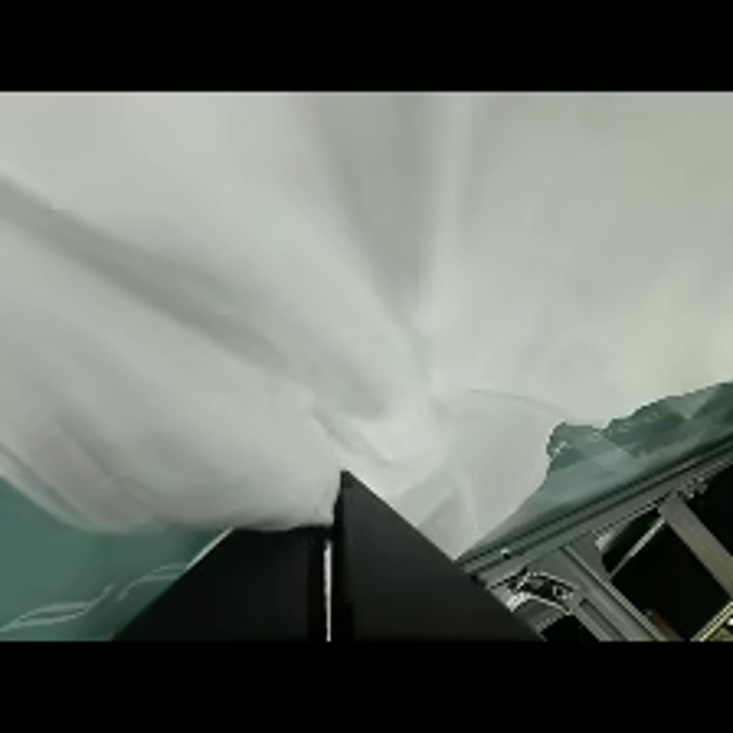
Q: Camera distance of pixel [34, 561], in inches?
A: 6.9 in
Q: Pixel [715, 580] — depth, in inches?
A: 22.4 in
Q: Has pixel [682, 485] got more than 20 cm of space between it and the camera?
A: yes
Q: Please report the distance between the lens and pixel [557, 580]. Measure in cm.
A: 42.1 cm
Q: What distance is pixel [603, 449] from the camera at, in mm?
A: 406 mm
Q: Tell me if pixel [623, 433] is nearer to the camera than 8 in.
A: no
